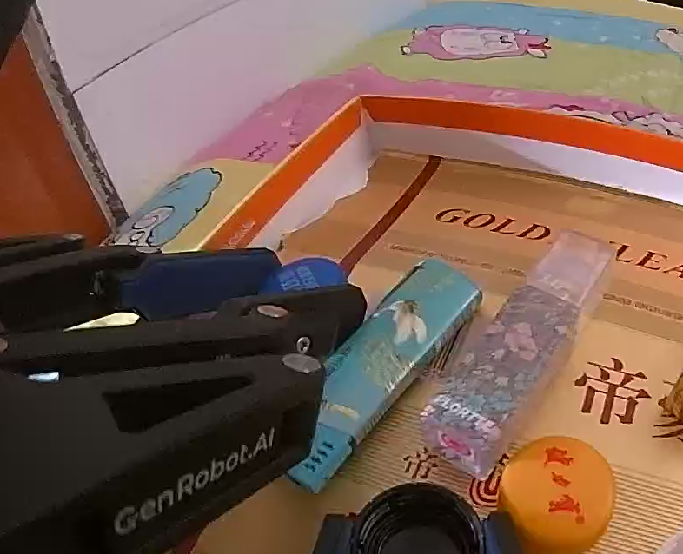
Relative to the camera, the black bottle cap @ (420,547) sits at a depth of 10.9 cm.
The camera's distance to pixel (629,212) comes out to 19.6 cm.
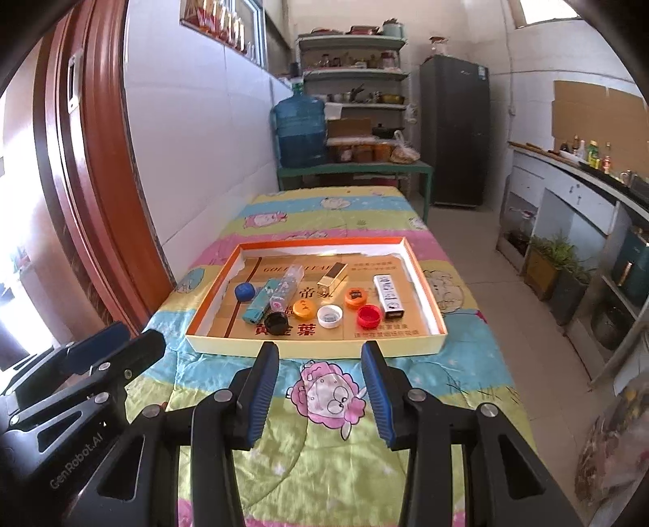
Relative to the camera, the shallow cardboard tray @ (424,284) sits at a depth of 31.0 cm.
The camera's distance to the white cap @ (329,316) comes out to 30.6 cm.
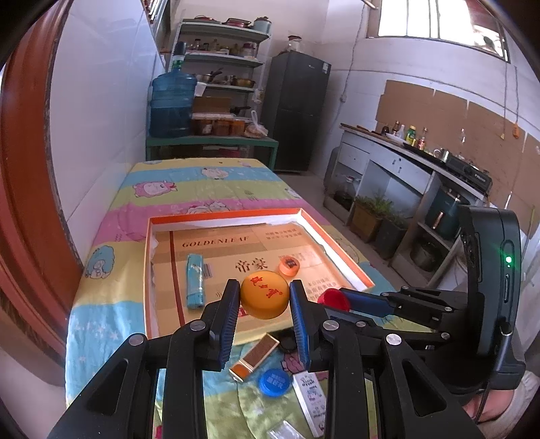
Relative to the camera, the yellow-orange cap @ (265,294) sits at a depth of 11.4 cm.
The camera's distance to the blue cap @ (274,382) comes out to 16.2 cm.
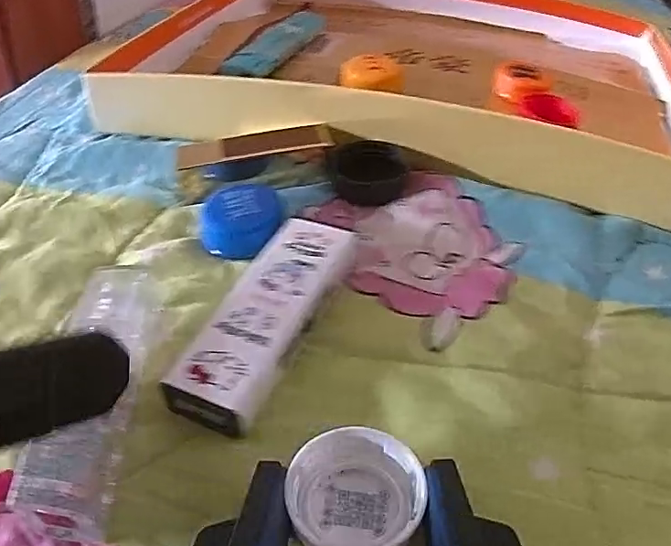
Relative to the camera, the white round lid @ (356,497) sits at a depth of 11.1 cm.
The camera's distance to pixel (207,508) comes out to 12.4 cm.
